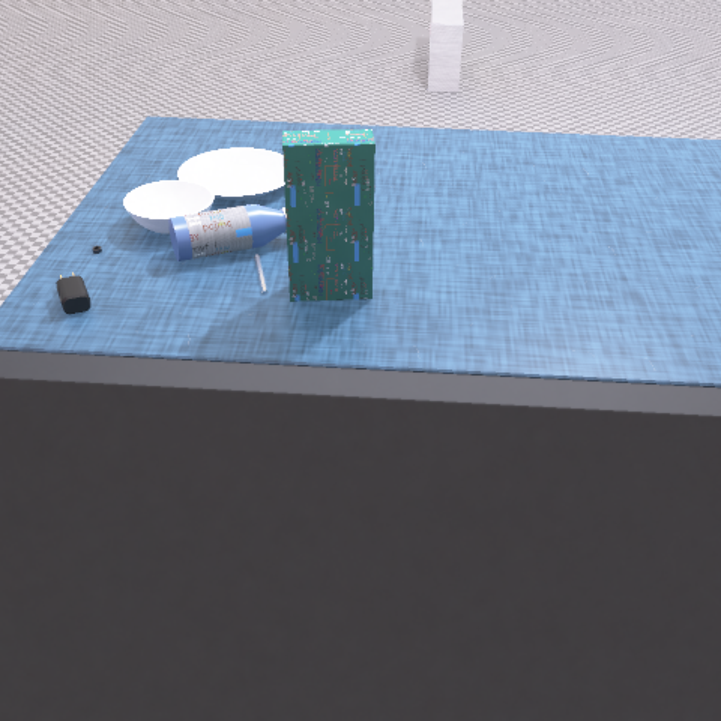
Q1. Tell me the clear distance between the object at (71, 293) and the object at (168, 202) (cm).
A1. approximately 11.2 centimetres

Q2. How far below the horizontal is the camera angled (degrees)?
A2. approximately 36°

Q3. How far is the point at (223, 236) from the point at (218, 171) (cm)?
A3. approximately 24.3 centimetres

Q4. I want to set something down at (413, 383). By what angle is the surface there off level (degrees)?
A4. approximately 0°

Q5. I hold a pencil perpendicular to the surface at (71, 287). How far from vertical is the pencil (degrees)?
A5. approximately 1°

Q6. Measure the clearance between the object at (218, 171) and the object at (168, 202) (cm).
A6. approximately 1.3 centimetres

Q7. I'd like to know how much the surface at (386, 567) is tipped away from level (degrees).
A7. approximately 90°

